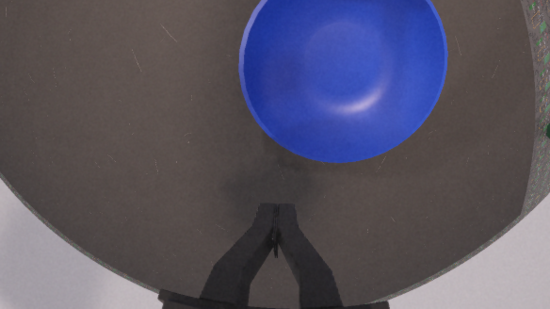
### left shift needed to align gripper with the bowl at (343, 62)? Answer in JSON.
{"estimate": false}

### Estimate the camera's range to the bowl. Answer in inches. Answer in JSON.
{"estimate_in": 6.5}

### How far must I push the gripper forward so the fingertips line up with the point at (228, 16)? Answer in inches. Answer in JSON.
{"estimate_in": 3.3}

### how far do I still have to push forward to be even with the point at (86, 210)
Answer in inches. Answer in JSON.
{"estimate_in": 3.1}

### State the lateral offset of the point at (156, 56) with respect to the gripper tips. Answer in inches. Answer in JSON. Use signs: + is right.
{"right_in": -4.3}

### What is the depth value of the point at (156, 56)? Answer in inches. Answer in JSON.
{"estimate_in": 6.0}

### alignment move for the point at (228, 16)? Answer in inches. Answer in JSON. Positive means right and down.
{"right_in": -1.6, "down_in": -4.3}

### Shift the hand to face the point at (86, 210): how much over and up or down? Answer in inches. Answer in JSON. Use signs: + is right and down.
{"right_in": -16.2, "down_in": 6.2}

